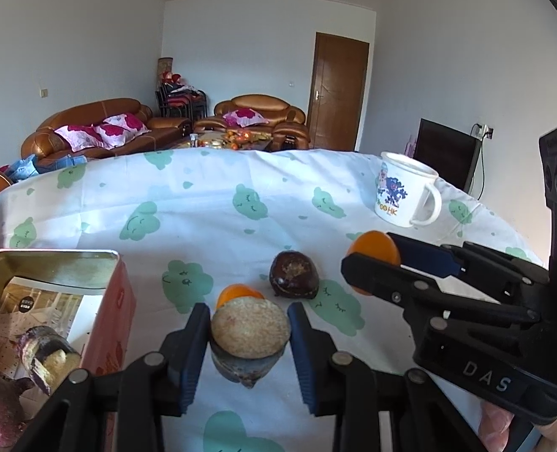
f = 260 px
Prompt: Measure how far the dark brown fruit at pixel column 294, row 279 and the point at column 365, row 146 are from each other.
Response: 4179 millimetres

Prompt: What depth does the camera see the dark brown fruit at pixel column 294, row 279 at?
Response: 206 millimetres

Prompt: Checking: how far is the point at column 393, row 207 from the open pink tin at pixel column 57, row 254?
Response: 418 millimetres

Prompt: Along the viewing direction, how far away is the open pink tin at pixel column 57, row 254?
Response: 150 millimetres

